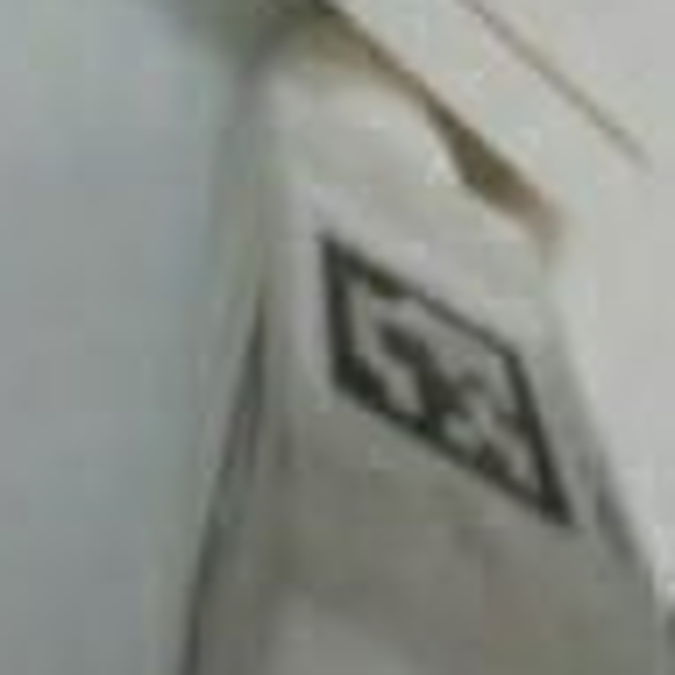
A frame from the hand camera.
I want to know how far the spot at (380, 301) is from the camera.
9.7 centimeters.
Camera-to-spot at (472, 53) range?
12.6 centimeters.
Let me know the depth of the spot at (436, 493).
7.9 centimeters.
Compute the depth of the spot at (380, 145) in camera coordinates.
12.6 centimeters.
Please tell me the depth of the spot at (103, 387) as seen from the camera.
15.9 centimeters.
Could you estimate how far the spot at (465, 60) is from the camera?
12.6 centimeters.
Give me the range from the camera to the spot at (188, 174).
15.4 centimeters.
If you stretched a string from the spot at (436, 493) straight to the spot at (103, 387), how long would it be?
9.0 centimeters.
